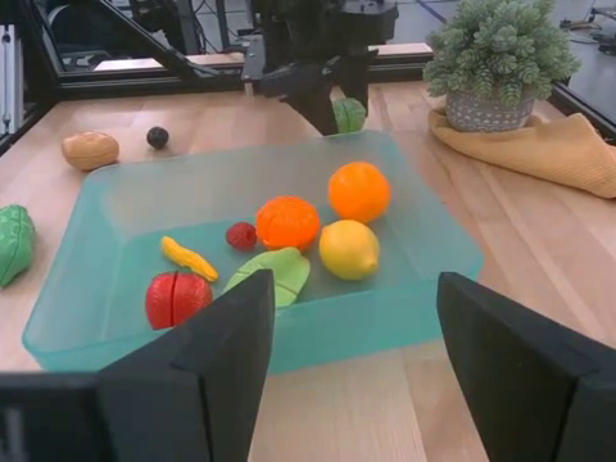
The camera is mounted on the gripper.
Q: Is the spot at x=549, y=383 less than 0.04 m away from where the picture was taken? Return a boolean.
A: false
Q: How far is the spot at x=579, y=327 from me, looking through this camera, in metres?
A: 0.278 m
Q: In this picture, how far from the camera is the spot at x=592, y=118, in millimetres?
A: 480 mm
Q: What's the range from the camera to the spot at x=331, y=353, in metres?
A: 0.256 m
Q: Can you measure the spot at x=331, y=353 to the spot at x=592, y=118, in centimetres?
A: 44.5 cm
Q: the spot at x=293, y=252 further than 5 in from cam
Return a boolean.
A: true
